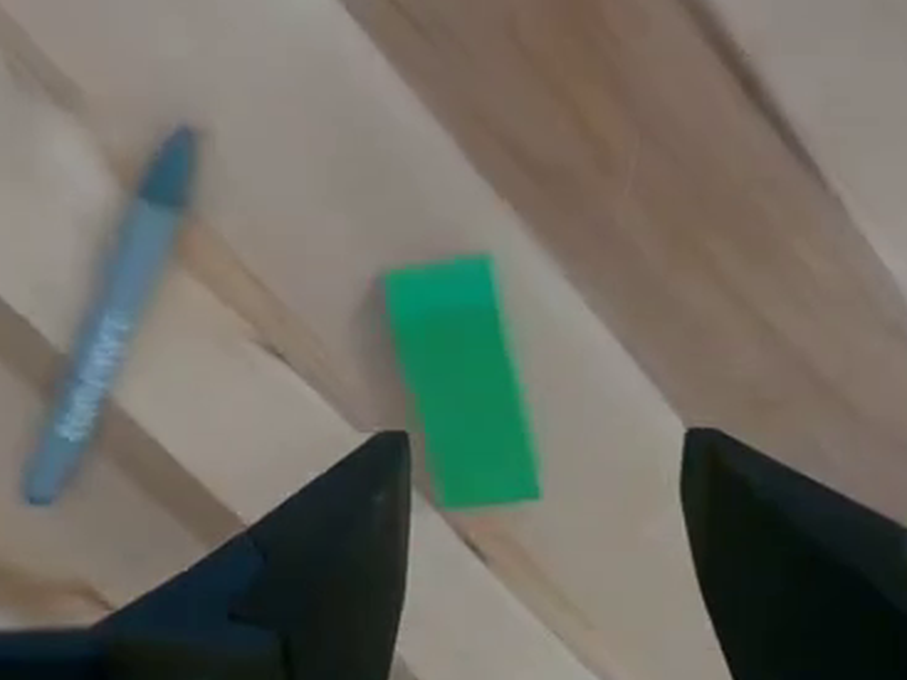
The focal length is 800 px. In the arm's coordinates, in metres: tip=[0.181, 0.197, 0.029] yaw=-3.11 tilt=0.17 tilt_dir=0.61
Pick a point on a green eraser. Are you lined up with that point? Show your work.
Green eraser: pixel (458, 382)
Spot straight below the gripper: (570, 335)
Error right in the image ≈ -0.020 m
Error up in the image ≈ -0.010 m
Image right, in the arm's axes = (cos(yaw), sin(yaw)) = (cos(-3.11), sin(-3.11)) = (-1.000, -0.032)
Image up, in the arm's axes = (-sin(yaw), cos(yaw)) = (0.032, -1.000)
Move = error right · image right + error up · image up = -0.020 · (-1.000, -0.032) + (-0.010) · (0.032, -1.000) = (0.020, 0.011) m
Target = tip + move = (0.181, 0.197) + (0.020, 0.011) = (0.201, 0.208) m
Length of the move = √(0.020² + 0.011²) = 0.023 m
Lined up (within 0.02 m)? 0.023 ≥ 0.02, so no
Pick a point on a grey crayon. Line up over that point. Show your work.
Grey crayon: pixel (109, 349)
Spot straight below the gripper: (570, 335)
Error right in the image ≈ -0.087 m
Error up in the image ≈ -0.007 m
Image right, in the arm's axes = (cos(yaw), sin(yaw)) = (cos(-3.11), sin(-3.11)) = (-1.000, -0.032)
Image up, in the arm's axes = (-sin(yaw), cos(yaw)) = (0.032, -1.000)
Move = error right · image right + error up · image up = -0.087 · (-1.000, -0.032) + (-0.007) · (0.032, -1.000) = (0.087, 0.010) m
Target = tip + move = (0.181, 0.197) + (0.087, 0.010) = (0.268, 0.207) m
Length of the move = √(0.087² + 0.010²) = 0.088 m
Lined up before moving (within 0.02 m)? 0.088 ≥ 0.02, so no
